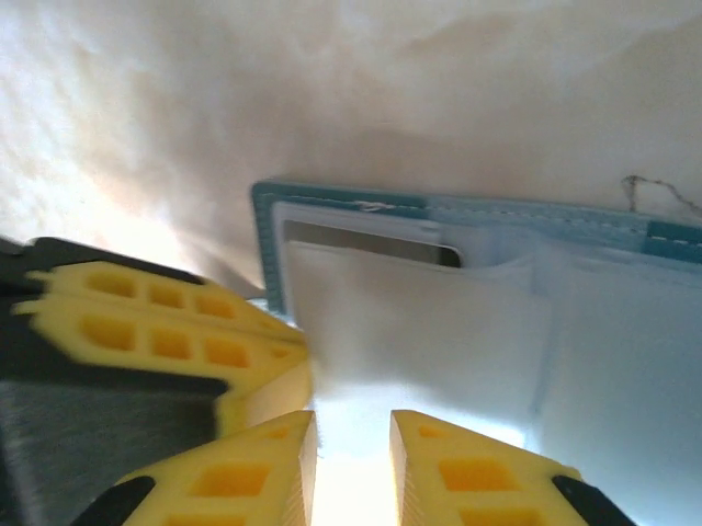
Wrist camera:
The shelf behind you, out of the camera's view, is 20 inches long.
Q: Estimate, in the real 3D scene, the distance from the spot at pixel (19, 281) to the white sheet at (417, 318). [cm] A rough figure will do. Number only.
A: 9
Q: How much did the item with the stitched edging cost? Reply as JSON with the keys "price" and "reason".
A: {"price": null, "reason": "The photo doesn't show what it cost."}
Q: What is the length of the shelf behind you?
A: 20 inches
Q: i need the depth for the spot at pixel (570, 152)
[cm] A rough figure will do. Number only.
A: 8
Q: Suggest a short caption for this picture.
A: Yellow gripper near a teal-edged clear pocket
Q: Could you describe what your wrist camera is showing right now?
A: Yellow gripper fingers with rows of cut-out slots reach in from the left and bottom of the view. Beyond them is a flat, pale item with clear or whitish pockets and a stitched teal border, lying on a mottled beige surface. A bright patch of light shows between the lower fingers.
